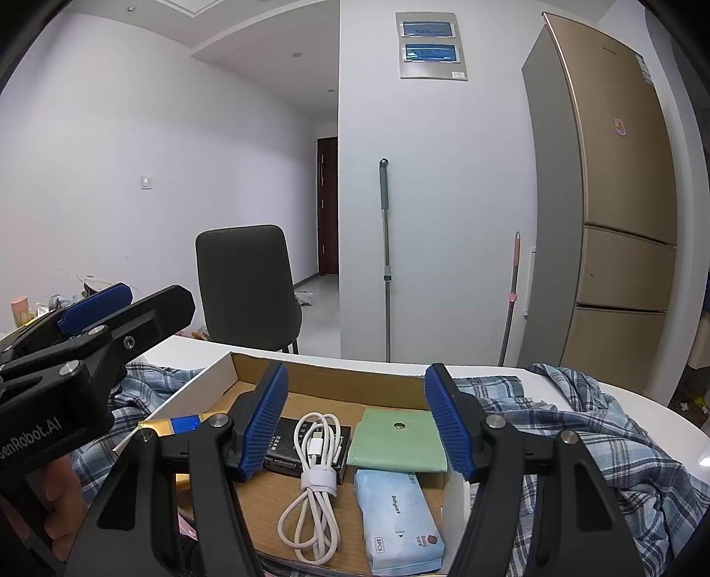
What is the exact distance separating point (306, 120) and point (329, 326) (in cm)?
298.8

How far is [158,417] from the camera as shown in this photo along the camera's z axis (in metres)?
0.171

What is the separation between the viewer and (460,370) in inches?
13.28

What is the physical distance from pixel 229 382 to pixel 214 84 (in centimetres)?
258.5

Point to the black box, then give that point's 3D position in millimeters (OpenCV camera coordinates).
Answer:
(285, 448), at (-52, 117, 182)

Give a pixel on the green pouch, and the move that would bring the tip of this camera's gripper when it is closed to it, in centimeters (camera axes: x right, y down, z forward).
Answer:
(397,440), offset (3.3, 7.5, 6.0)

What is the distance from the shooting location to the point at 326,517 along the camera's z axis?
119mm

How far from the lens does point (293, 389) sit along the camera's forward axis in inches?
10.88

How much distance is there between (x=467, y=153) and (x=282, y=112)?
2723 mm

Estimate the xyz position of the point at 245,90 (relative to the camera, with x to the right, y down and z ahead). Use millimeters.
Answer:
(-1085, -2062, 1997)

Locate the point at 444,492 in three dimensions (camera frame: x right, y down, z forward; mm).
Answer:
(67, 143, 154)

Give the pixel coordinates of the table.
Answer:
(666, 422)

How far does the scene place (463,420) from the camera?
7.8 centimetres

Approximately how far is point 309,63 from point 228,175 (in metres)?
1.331

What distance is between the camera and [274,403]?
97 millimetres

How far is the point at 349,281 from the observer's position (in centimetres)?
135.7

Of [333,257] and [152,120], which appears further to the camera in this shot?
[333,257]

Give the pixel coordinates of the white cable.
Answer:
[313,482]

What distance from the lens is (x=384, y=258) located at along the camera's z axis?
4.191ft

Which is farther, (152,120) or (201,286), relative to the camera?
(152,120)

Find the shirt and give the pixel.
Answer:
(590, 448)

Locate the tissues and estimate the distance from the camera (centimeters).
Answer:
(402,517), 11.6 centimeters

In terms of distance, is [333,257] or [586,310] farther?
[333,257]
